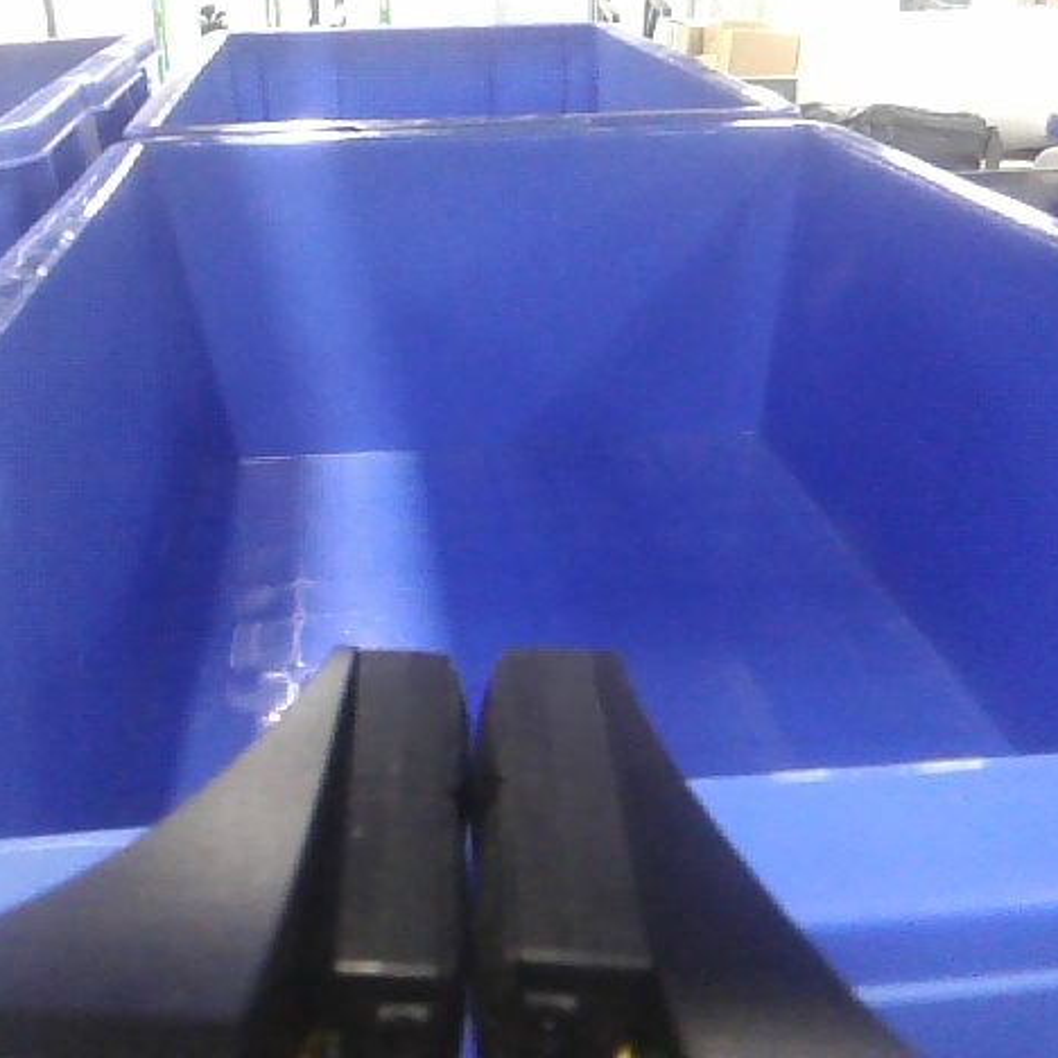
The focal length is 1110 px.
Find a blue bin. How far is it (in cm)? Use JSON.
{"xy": [493, 68], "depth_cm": 88.6}
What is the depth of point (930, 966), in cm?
11.9
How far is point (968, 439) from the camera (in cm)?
41.1
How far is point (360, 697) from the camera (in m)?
0.111
